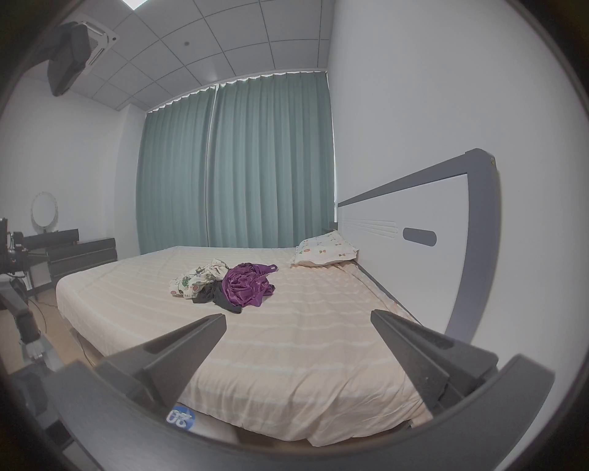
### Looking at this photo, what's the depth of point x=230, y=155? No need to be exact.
1.9 meters.

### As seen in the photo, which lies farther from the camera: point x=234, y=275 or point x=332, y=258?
Point x=332, y=258.

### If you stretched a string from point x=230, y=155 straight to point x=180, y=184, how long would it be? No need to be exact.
0.9 meters.

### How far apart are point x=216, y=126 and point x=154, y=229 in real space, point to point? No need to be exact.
1.9 meters.

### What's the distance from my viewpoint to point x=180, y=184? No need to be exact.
2.0 meters.

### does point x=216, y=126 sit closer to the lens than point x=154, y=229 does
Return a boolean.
True

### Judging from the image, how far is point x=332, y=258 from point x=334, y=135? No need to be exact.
1.5 meters.

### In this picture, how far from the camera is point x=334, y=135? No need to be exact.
1.7 meters.

